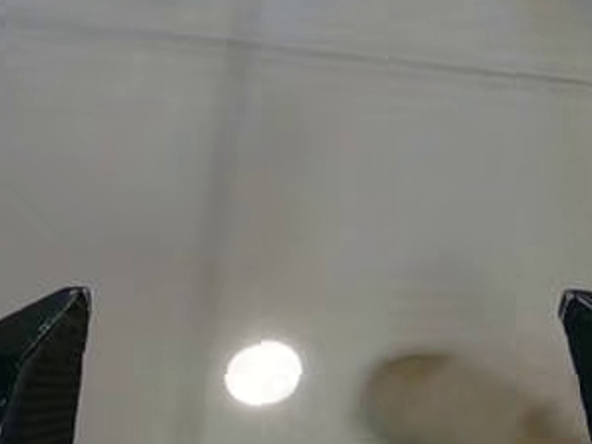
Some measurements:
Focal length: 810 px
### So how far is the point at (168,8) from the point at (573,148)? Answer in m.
Around 0.45 metres.

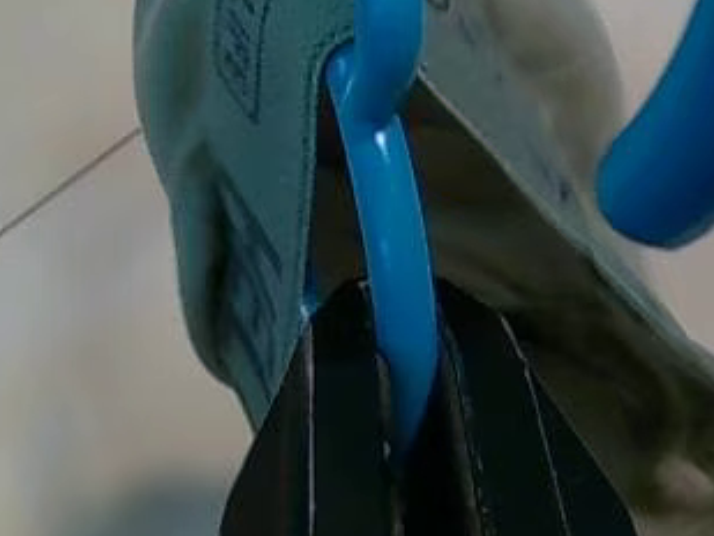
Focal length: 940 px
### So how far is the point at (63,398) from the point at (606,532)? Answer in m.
Around 0.73 metres.

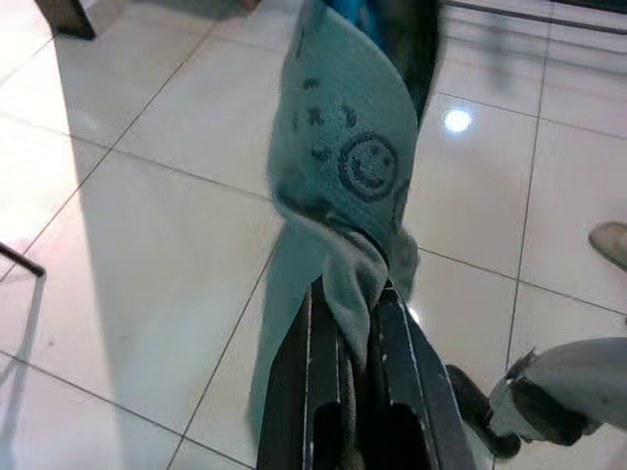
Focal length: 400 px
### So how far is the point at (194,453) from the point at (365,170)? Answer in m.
Around 0.82 metres.

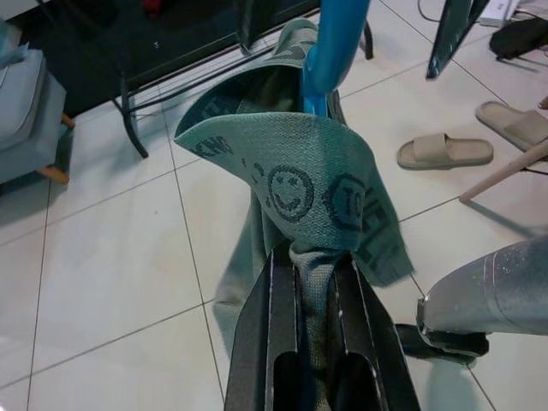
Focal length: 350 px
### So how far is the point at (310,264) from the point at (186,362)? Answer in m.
Around 0.95 metres.

